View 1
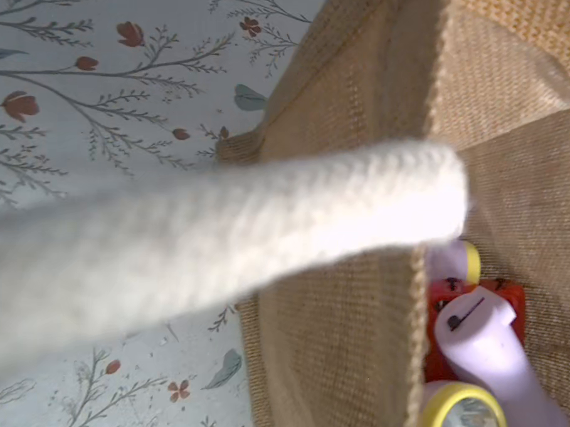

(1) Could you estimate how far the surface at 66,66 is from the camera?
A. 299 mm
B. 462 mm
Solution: A
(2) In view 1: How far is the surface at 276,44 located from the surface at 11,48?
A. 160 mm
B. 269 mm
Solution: A
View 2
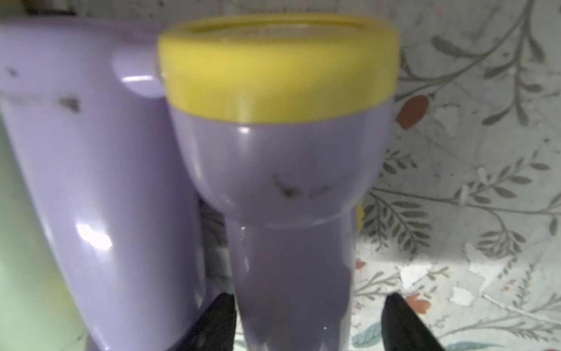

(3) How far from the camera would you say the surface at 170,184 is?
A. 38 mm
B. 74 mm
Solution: B
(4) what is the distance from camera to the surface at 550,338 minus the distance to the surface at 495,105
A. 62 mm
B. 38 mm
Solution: B
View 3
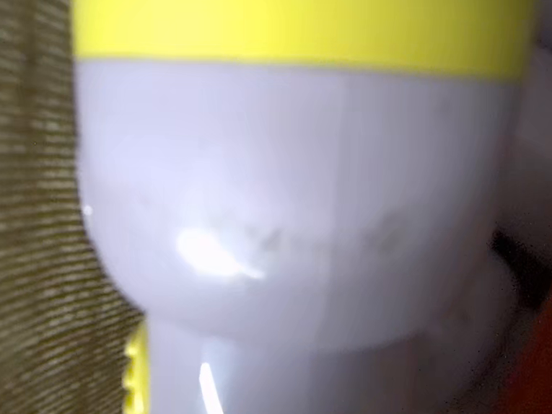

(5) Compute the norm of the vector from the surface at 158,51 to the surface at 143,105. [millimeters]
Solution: 5 mm
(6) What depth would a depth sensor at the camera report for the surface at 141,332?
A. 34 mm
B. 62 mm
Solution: B
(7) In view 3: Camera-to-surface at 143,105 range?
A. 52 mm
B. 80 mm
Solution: A
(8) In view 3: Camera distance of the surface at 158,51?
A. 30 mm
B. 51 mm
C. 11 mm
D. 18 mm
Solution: B
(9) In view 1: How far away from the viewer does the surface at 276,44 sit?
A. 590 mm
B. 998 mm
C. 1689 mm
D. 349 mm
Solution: D
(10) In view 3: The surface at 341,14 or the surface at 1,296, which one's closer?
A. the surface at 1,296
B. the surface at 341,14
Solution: B
